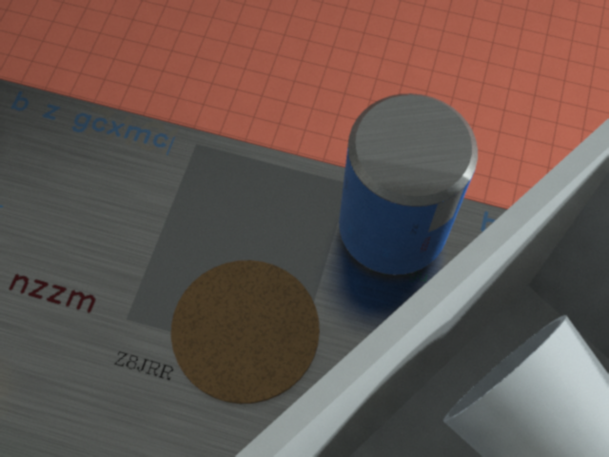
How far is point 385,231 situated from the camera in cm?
49.3

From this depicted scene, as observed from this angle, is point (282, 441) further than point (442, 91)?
No

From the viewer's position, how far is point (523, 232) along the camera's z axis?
0.342 m

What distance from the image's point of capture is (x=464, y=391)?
1.700ft

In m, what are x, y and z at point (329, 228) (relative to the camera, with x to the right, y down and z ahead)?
(0.017, 0.000, 0.568)

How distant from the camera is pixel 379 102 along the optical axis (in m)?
0.482

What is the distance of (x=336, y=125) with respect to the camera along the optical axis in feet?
5.520

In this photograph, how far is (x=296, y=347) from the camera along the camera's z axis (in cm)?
52.8

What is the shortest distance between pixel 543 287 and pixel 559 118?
1.246 m

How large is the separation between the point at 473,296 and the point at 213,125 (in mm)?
1352

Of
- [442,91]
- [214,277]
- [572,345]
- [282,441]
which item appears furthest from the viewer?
[442,91]

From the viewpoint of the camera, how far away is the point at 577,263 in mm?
485

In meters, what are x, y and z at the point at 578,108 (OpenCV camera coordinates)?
(0.562, -0.248, 1.707)

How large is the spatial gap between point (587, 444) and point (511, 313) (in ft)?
0.686

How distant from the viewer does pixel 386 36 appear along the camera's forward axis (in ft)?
5.834

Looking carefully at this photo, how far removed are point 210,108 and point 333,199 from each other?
1.161m

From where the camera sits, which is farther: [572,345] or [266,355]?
[266,355]

